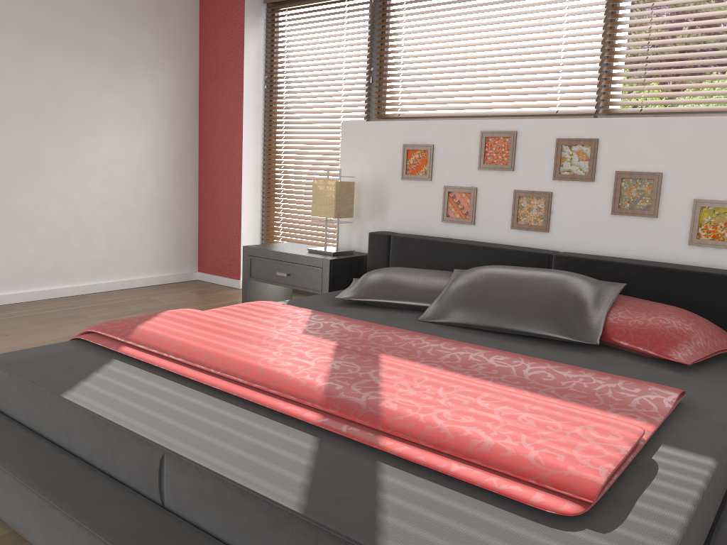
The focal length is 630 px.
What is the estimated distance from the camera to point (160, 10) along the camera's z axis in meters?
4.44

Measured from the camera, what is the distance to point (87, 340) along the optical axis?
6.64 ft

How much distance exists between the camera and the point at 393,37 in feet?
13.0

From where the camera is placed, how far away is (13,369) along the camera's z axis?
1.76m

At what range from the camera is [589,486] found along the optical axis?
1.15 meters

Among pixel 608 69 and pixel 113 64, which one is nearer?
pixel 608 69

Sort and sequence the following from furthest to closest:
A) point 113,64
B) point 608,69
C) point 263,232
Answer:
point 263,232 → point 113,64 → point 608,69

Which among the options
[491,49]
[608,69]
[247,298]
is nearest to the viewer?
[608,69]

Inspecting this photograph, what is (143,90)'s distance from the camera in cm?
442

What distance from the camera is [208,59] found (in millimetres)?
4680

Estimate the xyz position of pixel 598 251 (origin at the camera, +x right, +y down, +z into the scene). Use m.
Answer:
(1.11, -0.10, 2.99)

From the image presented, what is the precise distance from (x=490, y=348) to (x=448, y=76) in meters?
2.16

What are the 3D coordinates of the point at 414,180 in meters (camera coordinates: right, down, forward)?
(0.29, -0.52, 3.57)

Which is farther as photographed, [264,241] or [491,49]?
[264,241]

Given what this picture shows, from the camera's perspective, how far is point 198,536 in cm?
122

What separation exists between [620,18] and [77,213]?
344cm

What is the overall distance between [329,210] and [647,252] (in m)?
1.67

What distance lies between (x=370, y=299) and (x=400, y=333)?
0.58 meters

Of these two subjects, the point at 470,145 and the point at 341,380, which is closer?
the point at 341,380

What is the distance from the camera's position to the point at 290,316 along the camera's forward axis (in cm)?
243

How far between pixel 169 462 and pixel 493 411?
0.73m

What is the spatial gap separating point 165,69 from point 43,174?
46.4 inches

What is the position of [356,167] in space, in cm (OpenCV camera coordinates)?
(-5, -63, 382)
